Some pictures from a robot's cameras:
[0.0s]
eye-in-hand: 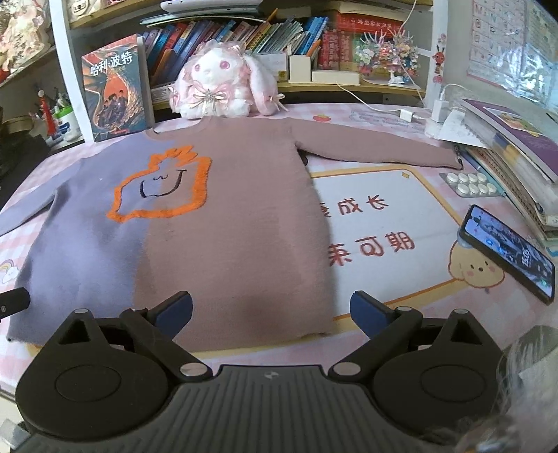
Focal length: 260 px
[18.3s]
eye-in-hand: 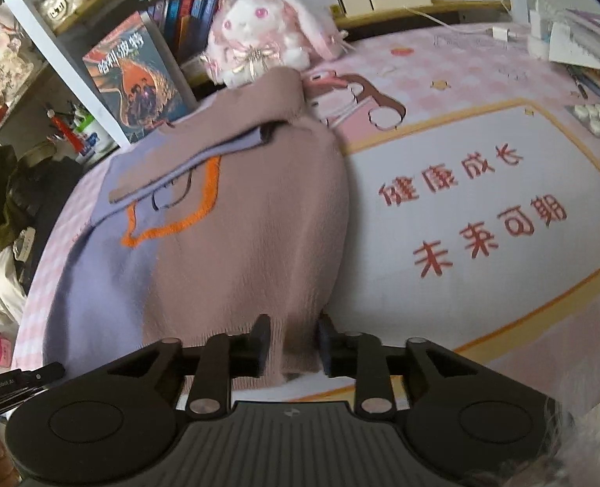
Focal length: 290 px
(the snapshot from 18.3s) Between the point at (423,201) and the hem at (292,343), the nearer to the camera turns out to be the hem at (292,343).
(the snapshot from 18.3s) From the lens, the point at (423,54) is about 33.4 centimeters away.
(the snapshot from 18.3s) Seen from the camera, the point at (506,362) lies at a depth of 12.0 centimeters.
